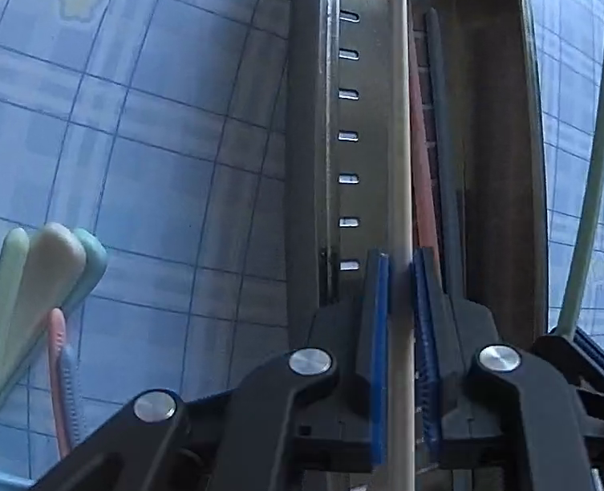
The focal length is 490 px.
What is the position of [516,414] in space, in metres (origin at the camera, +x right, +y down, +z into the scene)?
(0.031, 0.027, 0.068)

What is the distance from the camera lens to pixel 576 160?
240 millimetres

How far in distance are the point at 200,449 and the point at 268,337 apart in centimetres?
9.7

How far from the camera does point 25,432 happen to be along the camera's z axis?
0.455ft

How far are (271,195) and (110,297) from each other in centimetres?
6.6

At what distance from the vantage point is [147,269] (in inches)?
6.12

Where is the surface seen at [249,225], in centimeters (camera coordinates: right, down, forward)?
(-1.8, -0.7, 16.9)

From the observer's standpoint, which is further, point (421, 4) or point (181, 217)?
point (421, 4)

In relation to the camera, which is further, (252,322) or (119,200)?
(252,322)

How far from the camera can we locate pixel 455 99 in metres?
0.197

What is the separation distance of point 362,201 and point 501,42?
3.46 inches

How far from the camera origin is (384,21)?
186 mm

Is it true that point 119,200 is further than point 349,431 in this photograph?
Yes

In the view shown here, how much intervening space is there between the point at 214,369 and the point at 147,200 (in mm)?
60

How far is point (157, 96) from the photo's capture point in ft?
0.503

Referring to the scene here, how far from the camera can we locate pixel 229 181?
0.542ft

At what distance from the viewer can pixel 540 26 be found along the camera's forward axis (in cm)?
22.7

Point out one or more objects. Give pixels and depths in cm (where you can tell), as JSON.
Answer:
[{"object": "cream chopstick", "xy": [399, 79]}, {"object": "dark blue chopstick", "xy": [447, 143], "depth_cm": 19.6}, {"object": "green chopstick", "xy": [597, 143]}]
